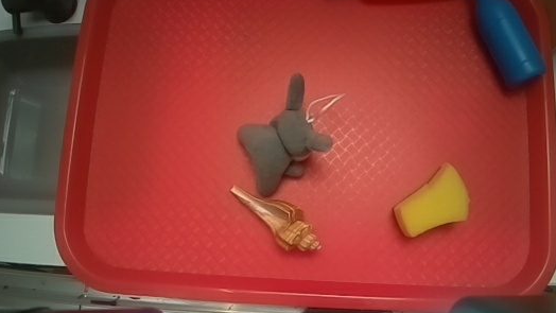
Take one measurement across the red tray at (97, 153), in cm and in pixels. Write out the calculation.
Physical size ~ 41.7 cm
Edges: (68, 120), (555, 139)
Size in pixels = sqrt((555 - 68)**2 + (139 - 120)**2) = 487 px
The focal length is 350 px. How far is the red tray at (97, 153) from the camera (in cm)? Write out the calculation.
Distance = focal length * physical size / size in pixels = 350 * 41.7 / 487 = 30.0 cm
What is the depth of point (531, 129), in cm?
30.2
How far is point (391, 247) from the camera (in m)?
0.29
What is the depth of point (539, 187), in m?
0.29
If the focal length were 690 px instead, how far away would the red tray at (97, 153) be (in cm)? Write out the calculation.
Distance = focal length * physical size / size in pixels = 690 * 41.7 / 487 = 59.1 cm
